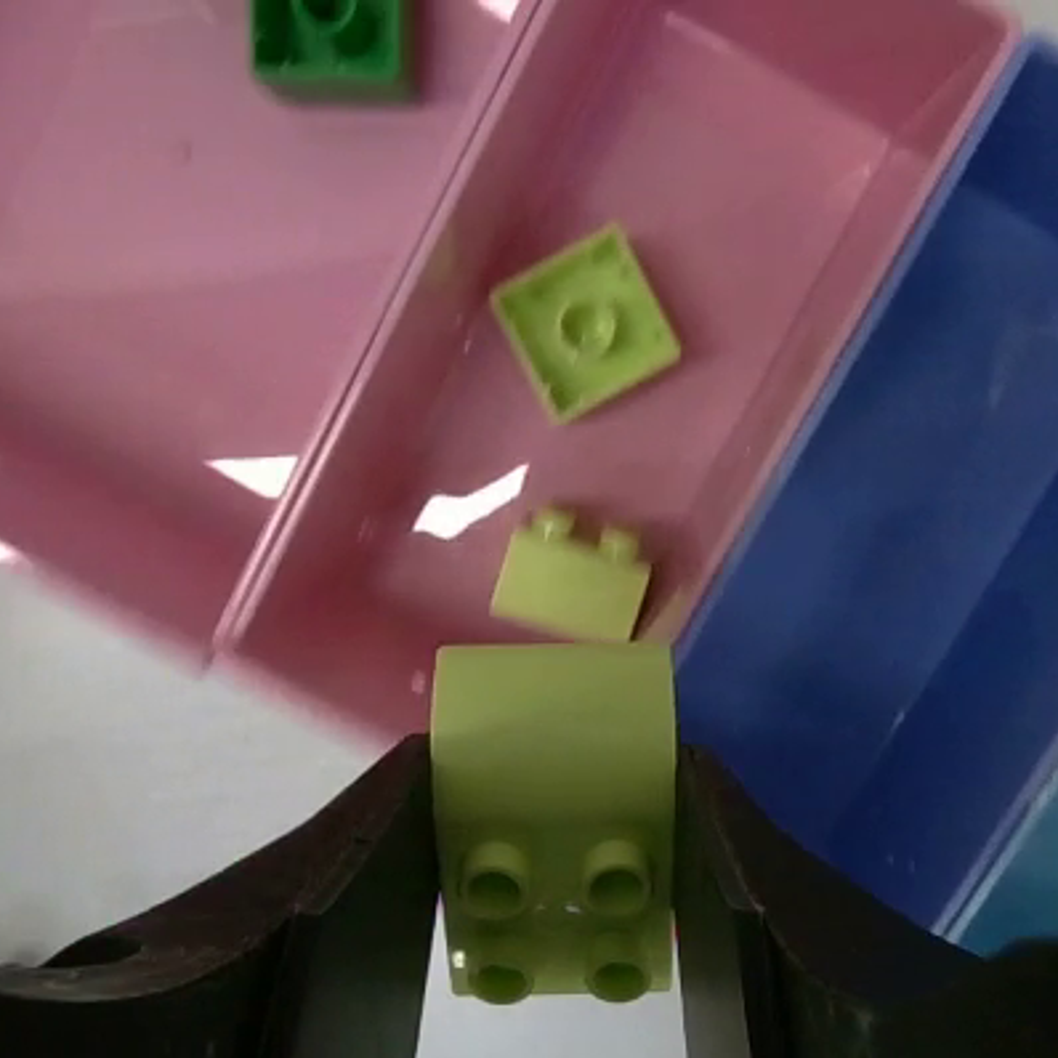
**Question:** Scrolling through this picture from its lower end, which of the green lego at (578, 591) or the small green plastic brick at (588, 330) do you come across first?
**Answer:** the green lego

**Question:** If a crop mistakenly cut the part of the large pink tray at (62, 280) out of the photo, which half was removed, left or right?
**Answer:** left

